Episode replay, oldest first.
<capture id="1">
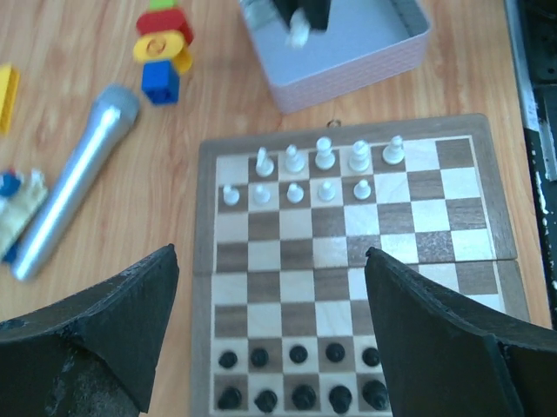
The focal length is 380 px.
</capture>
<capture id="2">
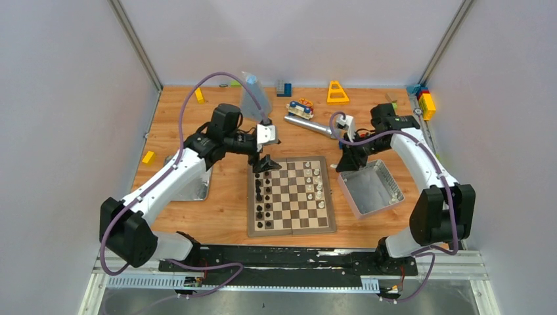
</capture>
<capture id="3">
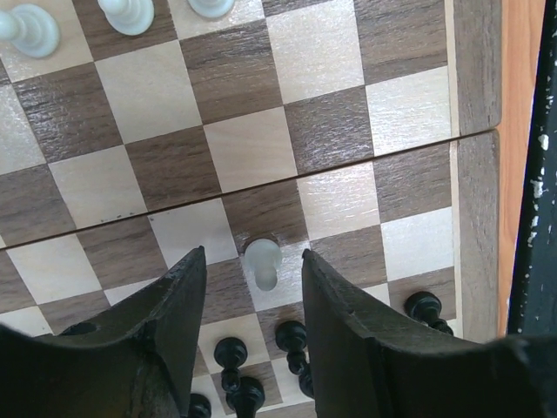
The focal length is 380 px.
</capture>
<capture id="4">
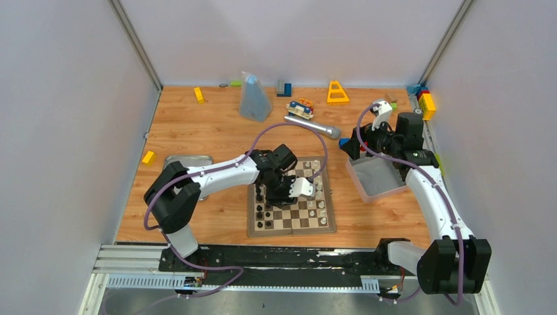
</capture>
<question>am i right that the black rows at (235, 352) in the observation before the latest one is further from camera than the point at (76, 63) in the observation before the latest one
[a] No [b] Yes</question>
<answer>[b] Yes</answer>
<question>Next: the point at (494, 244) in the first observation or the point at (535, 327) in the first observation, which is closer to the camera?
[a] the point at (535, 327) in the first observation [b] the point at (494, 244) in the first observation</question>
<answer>[a] the point at (535, 327) in the first observation</answer>
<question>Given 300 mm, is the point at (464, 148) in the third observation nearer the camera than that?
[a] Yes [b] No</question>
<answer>[a] Yes</answer>
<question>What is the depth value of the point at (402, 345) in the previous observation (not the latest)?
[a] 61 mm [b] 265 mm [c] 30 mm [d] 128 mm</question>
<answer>[a] 61 mm</answer>
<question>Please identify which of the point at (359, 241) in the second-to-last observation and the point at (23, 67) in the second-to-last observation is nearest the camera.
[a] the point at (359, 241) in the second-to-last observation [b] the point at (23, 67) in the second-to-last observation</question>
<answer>[b] the point at (23, 67) in the second-to-last observation</answer>
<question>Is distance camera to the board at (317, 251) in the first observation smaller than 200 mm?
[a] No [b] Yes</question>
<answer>[a] No</answer>
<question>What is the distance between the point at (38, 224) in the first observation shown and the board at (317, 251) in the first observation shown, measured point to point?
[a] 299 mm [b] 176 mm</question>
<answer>[a] 299 mm</answer>
